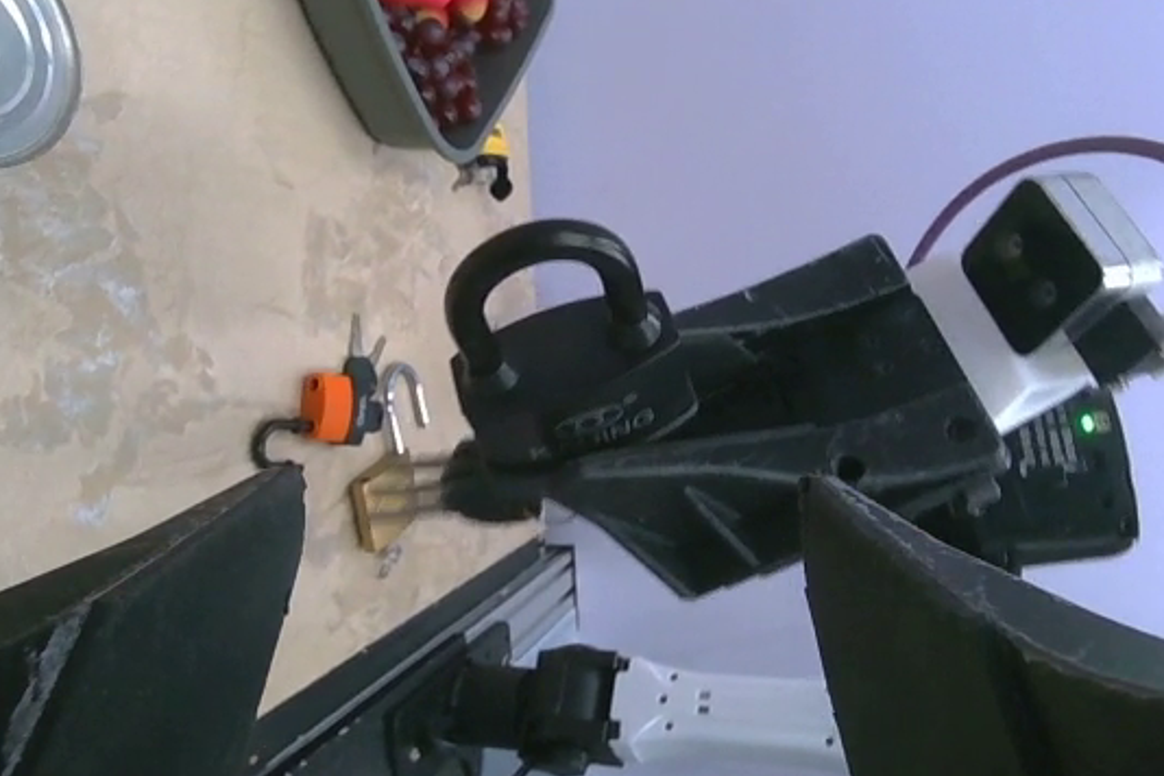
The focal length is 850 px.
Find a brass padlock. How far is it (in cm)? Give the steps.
Location: (378, 491)
Edges: (375, 552), (402, 365)
Apparent size = √((402 - 375)² + (552 - 365)²) = 189 px
Actual size ≈ 14.1 cm
Distance from the camera = focal length × actual size / apparent size = 850 × 14.1 / 189 = 63.4 cm
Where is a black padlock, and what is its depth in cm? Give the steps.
Location: (583, 378)
Edges: (452, 365), (668, 311)
Apparent size = √((668 - 452)² + (365 - 311)²) = 223 px
Actual size ≈ 4.9 cm
Distance from the camera = focal length × actual size / apparent size = 850 × 4.9 / 223 = 18.7 cm
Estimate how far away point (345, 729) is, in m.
0.550
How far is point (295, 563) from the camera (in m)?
0.143
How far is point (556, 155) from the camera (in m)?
0.956
